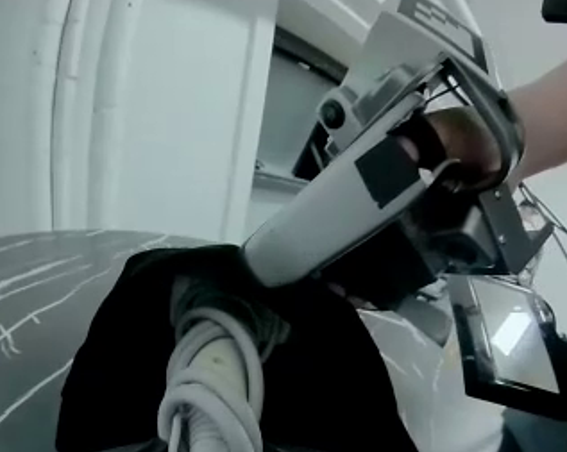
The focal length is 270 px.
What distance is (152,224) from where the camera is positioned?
36.81 inches

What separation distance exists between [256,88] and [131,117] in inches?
21.25

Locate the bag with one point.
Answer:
(124, 356)

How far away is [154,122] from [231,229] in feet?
1.802

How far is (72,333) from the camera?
16.1cm

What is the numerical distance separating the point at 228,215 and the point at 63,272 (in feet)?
3.057

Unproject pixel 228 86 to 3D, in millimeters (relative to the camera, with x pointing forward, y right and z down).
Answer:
(1066, -187, -555)

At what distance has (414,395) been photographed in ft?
0.689

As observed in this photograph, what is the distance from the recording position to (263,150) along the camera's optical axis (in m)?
1.801

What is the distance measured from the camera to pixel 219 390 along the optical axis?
8.1 cm

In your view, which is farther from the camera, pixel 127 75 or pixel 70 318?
pixel 127 75

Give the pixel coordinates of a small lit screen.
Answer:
(510,338)

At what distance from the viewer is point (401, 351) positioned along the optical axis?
0.953 ft

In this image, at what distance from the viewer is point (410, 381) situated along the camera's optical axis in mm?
232

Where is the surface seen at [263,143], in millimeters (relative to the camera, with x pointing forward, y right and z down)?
(1777, -109, -518)

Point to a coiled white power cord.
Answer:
(213, 393)

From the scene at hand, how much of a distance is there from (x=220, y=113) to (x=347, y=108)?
1007mm

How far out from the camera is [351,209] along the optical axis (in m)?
0.107

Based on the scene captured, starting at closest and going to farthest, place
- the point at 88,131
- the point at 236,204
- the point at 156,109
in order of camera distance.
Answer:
the point at 88,131
the point at 156,109
the point at 236,204

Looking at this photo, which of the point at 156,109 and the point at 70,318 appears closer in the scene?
the point at 70,318
